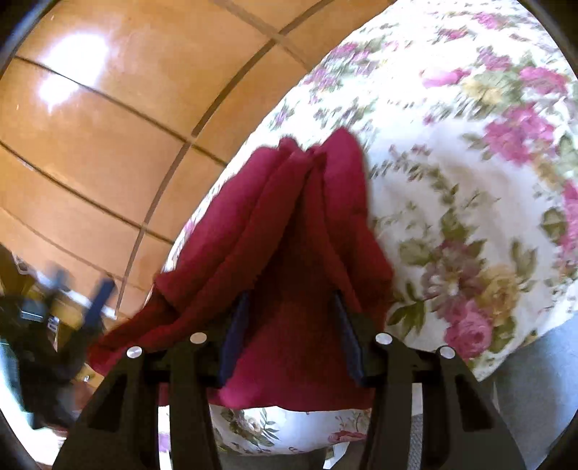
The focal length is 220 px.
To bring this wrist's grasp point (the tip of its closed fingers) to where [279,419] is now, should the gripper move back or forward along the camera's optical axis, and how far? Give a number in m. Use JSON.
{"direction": "forward", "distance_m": 0.030}

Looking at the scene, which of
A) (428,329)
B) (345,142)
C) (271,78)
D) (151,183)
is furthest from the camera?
(151,183)

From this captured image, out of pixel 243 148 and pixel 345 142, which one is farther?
pixel 243 148

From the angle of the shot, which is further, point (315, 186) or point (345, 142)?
point (345, 142)

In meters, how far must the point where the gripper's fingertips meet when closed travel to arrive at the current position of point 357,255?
0.05

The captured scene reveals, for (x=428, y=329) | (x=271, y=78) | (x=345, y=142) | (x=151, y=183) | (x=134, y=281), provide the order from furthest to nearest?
(x=134, y=281)
(x=151, y=183)
(x=271, y=78)
(x=345, y=142)
(x=428, y=329)

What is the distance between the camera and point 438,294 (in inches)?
4.32

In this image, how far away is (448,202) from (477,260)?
4.2cm

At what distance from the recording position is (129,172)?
0.57 metres

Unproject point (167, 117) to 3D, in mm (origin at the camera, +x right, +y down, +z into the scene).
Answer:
(-349, -356, 496)

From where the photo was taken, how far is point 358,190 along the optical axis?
158 mm

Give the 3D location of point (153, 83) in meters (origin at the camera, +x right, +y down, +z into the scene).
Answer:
(-0.372, -0.436, 0.411)

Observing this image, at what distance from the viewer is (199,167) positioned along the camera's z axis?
2.072 ft

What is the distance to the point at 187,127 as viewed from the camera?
0.53 meters

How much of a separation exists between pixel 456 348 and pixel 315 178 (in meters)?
0.16

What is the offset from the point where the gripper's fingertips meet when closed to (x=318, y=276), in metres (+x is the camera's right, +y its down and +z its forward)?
(0.016, -0.016, -0.002)

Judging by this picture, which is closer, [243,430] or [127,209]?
[243,430]

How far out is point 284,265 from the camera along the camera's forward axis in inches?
5.34

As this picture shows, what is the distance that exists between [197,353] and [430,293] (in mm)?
128

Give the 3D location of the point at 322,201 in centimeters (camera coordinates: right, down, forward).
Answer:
(2.3, -2.8, 15.1)

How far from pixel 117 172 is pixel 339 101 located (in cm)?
70.5

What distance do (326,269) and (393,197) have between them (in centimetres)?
7.8

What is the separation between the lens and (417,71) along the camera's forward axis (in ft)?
0.57

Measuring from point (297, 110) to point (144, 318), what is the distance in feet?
1.32

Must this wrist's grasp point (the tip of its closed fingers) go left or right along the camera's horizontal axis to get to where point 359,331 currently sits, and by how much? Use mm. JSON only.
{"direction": "right", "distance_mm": 27}

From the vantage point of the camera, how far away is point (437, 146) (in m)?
0.13

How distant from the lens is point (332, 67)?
1.186ft
